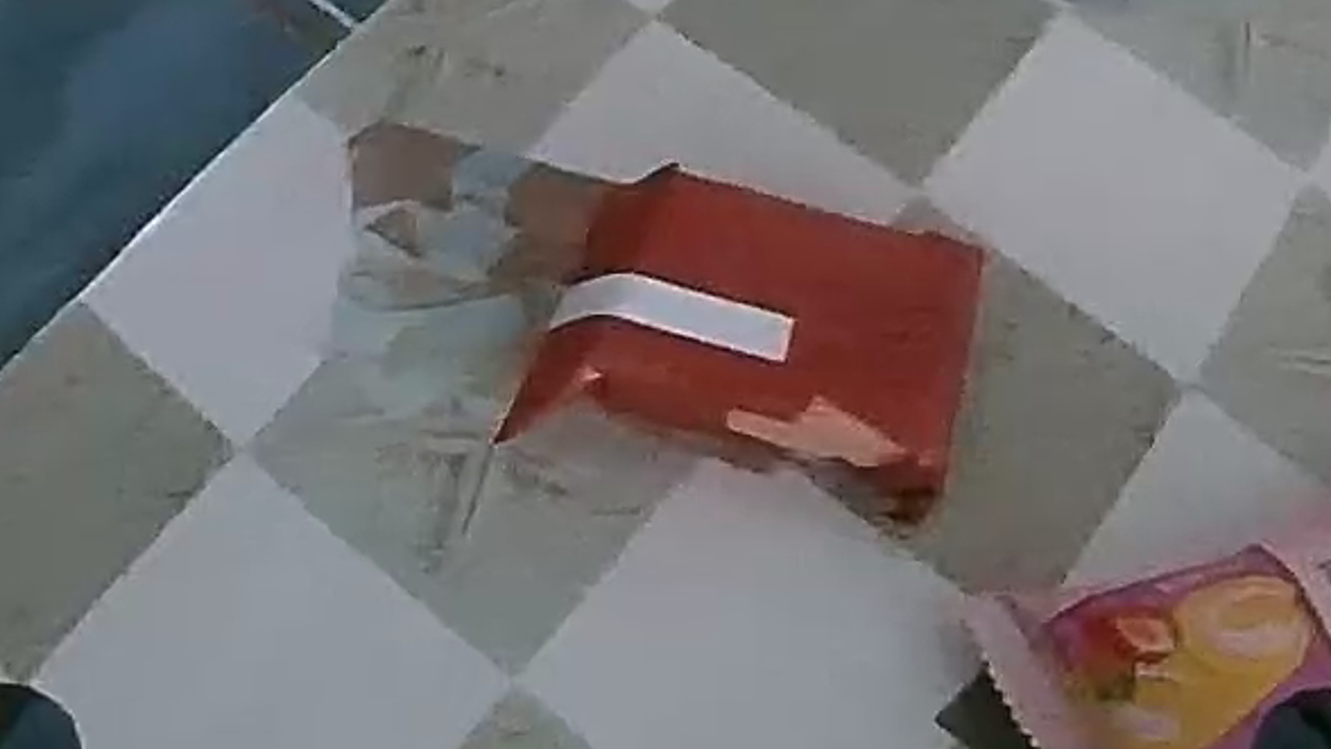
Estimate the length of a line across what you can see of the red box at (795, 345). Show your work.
Actual size ≈ 7.0 cm
Endpoints: (565, 297), (966, 381)
Apparent size = √((966 - 565)² + (381 - 297)²) = 410 px
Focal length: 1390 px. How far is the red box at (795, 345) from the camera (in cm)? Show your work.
Distance = focal length · actual size / apparent size = 1390 · 7.0 / 410 = 23.7 cm
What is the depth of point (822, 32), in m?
0.291
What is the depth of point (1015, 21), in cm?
29.5
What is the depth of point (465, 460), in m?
0.250
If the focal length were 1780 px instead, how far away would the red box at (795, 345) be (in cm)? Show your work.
Distance = focal length · actual size / apparent size = 1780 · 7.0 / 410 = 30.4 cm
